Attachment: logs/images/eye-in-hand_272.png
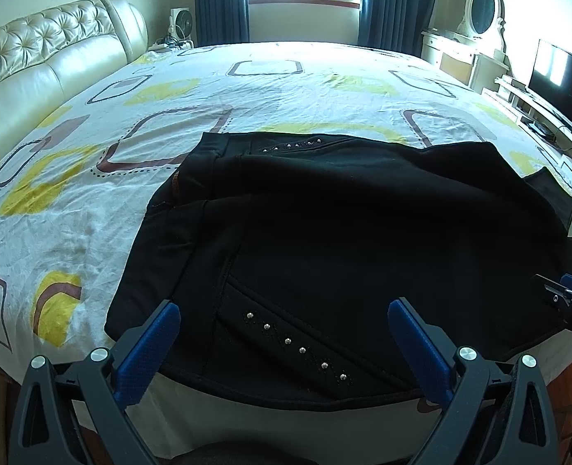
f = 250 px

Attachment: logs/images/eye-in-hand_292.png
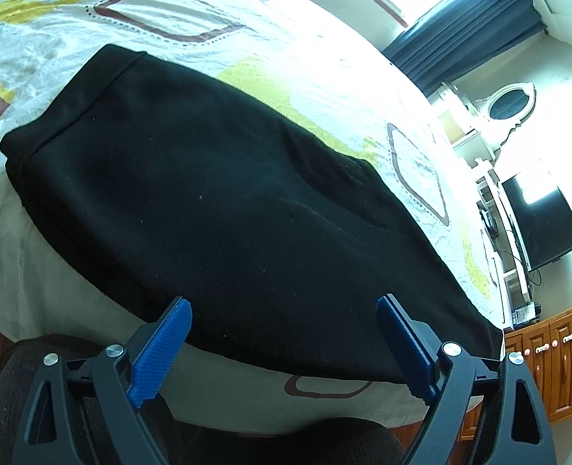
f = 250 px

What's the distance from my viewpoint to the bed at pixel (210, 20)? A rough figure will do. It's 11 inches away.
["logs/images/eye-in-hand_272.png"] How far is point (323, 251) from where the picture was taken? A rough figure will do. That's 8 inches.
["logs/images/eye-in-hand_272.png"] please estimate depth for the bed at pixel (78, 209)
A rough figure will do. Depth: 10 inches.
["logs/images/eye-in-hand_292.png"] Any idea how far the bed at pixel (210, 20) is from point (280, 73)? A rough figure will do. It's about 6 inches.
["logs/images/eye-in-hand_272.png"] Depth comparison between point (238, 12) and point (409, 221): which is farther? Point (238, 12) is the farther one.
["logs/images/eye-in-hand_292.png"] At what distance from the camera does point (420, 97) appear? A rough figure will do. That's 47 inches.
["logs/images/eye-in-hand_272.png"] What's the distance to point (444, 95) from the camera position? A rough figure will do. It's 25 inches away.
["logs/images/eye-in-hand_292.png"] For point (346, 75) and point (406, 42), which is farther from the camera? Point (406, 42) is the more distant one.
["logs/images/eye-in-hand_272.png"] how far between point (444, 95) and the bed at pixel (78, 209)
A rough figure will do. Roughly 39 inches.
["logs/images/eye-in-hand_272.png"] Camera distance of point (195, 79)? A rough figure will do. About 25 inches from the camera.
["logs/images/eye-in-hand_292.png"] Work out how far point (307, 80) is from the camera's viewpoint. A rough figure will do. About 14 inches.
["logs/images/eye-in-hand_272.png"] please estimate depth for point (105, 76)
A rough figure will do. That's 34 inches.
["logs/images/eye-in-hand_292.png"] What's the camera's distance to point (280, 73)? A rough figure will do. It's 12 inches away.
